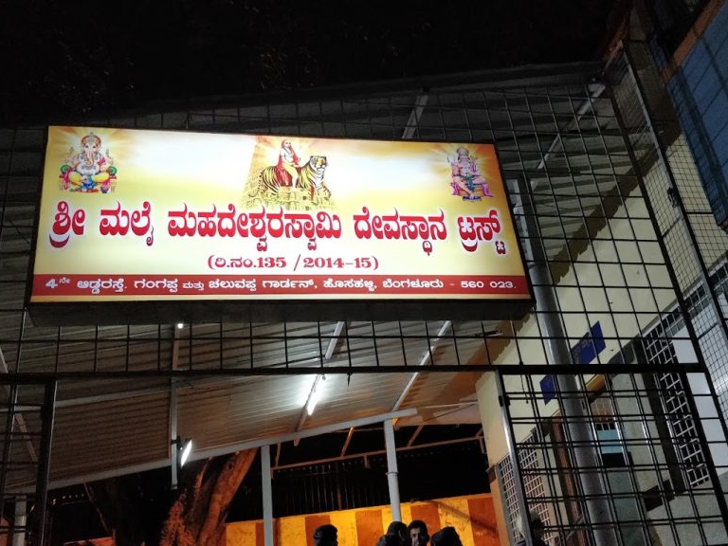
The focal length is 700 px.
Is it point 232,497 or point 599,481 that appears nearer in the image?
point 599,481

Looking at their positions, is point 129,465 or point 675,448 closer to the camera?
point 675,448

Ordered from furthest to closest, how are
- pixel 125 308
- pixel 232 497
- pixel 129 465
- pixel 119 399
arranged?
pixel 232 497
pixel 129 465
pixel 119 399
pixel 125 308

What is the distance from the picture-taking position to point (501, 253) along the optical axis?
13.8ft

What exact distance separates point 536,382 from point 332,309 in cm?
504

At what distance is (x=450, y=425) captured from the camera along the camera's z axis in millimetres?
13790

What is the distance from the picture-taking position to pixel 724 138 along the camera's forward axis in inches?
164

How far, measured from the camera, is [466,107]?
5210 mm

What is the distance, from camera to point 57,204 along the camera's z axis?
385 centimetres

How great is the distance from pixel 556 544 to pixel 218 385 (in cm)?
454

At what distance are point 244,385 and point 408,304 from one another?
5.09 metres

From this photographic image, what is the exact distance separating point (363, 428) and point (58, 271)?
382 inches

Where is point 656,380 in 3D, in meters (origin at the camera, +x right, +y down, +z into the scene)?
(2.31, 0.85, 5.59)

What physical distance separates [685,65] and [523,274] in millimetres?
1764

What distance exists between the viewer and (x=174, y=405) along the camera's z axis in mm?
8073

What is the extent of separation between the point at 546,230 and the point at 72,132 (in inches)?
191

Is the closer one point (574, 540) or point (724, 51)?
point (724, 51)

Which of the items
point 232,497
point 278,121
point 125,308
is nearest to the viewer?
point 125,308

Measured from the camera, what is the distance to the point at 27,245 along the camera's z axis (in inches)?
224

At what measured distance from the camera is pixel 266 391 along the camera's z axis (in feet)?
29.7

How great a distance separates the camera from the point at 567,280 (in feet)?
26.4

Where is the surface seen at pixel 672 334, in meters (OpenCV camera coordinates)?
(2.59, 0.51, 5.94)

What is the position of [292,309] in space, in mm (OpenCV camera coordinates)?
(-391, 199, 3839)
